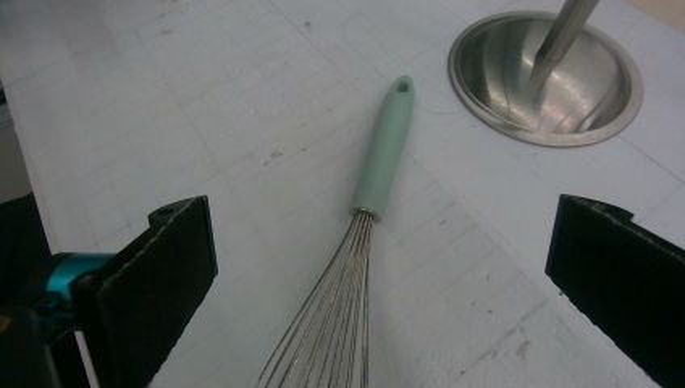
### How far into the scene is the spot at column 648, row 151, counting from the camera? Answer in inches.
10 inches

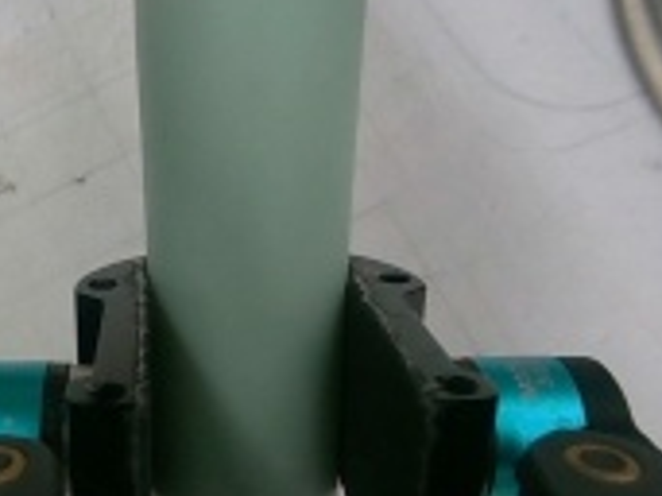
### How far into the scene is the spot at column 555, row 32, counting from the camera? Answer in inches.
8 inches

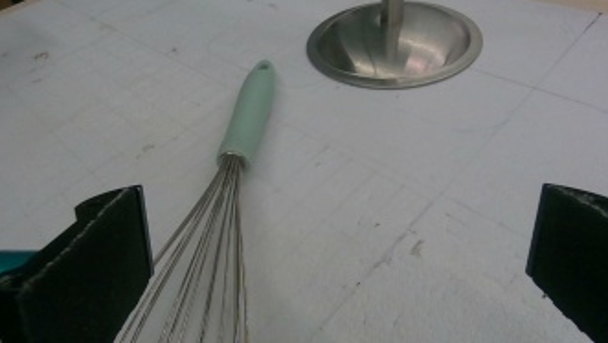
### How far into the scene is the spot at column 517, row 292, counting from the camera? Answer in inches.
7 inches

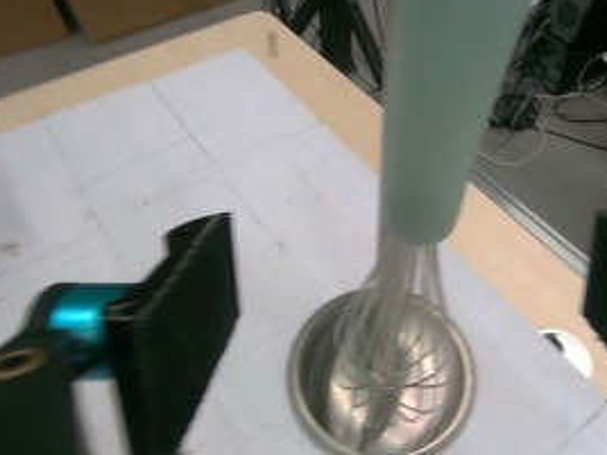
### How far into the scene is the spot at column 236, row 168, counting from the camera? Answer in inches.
21 inches

